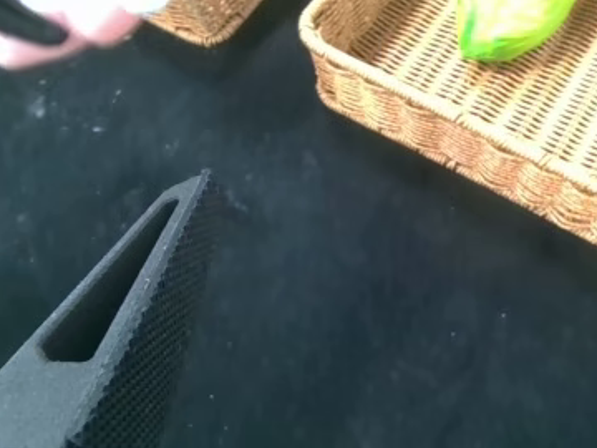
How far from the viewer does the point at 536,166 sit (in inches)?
11.57

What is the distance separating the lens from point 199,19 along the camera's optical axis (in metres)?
0.441

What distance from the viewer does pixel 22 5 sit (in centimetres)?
29.5

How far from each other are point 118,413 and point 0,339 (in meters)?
0.357

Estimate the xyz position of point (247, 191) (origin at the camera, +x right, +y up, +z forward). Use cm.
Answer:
(-3.5, 2.4, 40.1)

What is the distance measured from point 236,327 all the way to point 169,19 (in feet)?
0.877

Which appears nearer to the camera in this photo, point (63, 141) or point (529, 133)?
point (529, 133)

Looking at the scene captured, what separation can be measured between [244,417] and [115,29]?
234 millimetres

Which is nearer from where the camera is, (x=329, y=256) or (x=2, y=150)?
(x=329, y=256)

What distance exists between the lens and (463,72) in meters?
0.394

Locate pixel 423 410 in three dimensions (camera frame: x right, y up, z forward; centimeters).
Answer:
(7.5, -11.1, 31.3)

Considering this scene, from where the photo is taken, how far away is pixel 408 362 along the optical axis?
1.070 feet

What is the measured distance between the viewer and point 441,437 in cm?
30.4

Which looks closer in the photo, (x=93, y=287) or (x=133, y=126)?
(x=93, y=287)

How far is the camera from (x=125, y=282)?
10.3 centimetres

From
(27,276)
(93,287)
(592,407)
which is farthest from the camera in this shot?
(27,276)

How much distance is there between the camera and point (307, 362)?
0.340 meters

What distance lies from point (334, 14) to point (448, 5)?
10.8 centimetres

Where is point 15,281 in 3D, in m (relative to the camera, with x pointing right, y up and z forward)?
(-0.197, -0.040, 0.410)

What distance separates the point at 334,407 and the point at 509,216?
0.169 meters

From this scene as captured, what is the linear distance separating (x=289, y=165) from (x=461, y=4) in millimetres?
169

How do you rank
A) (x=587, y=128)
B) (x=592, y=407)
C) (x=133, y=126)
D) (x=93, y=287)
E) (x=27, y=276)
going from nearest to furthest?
(x=93, y=287) < (x=592, y=407) < (x=587, y=128) < (x=27, y=276) < (x=133, y=126)

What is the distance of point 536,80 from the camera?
378 mm
